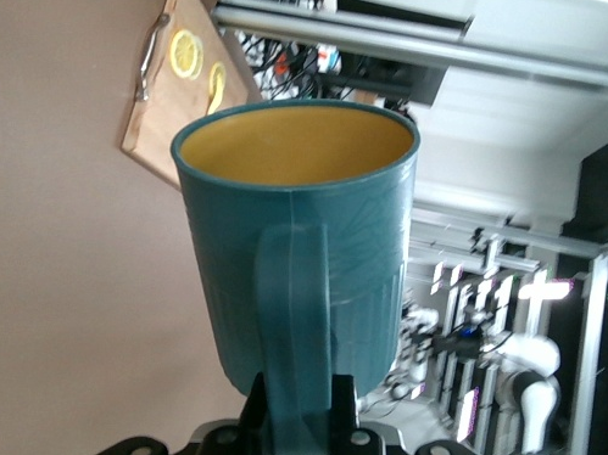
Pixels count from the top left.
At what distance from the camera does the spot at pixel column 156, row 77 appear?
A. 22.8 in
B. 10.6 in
A
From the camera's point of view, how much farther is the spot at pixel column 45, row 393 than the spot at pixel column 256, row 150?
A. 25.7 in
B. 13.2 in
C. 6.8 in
B
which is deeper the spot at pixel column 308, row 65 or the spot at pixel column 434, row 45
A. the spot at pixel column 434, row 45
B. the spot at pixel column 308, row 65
B
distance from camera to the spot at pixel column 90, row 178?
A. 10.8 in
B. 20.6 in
B
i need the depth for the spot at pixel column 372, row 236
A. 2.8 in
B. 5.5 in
B
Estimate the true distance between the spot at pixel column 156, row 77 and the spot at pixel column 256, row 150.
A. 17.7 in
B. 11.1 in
A
